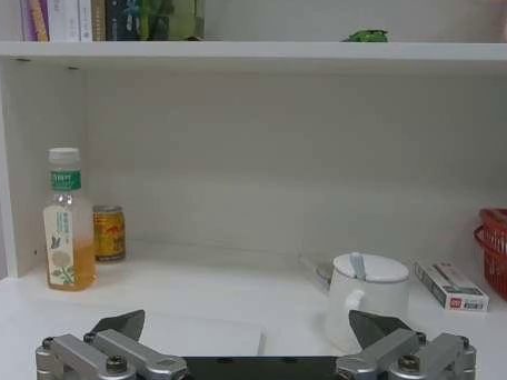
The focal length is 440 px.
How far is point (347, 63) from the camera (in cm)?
55.8
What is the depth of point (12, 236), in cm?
65.4
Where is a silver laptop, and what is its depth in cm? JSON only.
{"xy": [1, 367], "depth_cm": 42.7}
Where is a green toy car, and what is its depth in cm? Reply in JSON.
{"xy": [364, 35], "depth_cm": 55.1}
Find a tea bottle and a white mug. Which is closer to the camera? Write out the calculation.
Tea bottle: pixel (69, 223), depth: about 60.1 cm
White mug: pixel (366, 296), depth: about 46.6 cm
Compare the depths: 46.6 < 60.1
Closer to the camera: white mug
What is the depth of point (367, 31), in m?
0.554
